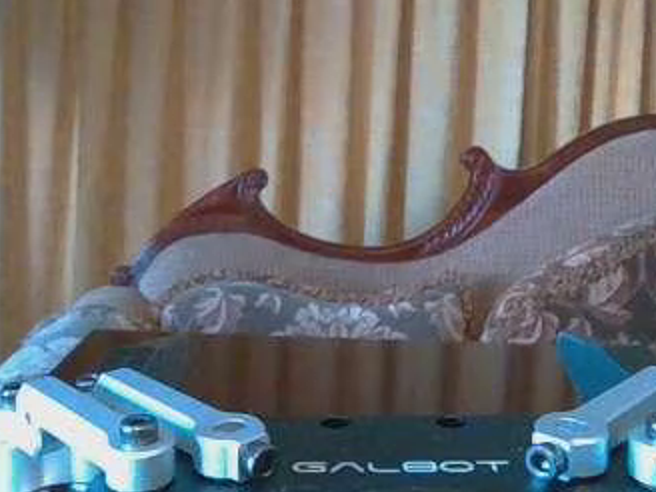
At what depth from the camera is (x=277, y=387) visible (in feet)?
2.26

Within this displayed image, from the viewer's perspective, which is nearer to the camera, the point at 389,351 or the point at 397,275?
the point at 389,351

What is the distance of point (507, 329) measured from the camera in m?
1.76

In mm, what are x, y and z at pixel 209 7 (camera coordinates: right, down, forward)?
(-373, -750, 2411)

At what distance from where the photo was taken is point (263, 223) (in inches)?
77.99

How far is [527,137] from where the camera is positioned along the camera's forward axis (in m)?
2.51

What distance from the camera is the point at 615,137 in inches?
77.97

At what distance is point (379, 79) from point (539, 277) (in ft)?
3.08

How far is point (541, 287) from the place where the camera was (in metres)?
1.78

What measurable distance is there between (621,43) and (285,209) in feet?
4.02

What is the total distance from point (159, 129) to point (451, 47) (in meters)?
0.96

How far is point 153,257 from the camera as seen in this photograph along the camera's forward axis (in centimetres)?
196.4

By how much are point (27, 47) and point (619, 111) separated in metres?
1.89

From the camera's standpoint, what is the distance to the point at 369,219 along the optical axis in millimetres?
2545

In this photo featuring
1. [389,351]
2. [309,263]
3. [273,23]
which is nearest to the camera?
[389,351]

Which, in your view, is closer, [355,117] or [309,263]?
[309,263]

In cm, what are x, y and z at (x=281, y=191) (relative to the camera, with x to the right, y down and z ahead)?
(-14.8, -17.8, 249.5)

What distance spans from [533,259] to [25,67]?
163.5cm

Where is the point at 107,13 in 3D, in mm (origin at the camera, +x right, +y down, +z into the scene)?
(-690, -728, 2402)

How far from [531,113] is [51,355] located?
1.70 m

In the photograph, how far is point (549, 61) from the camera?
2.51m

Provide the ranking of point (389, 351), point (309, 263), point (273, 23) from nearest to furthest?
point (389, 351) → point (309, 263) → point (273, 23)

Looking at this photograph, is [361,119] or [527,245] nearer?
[527,245]
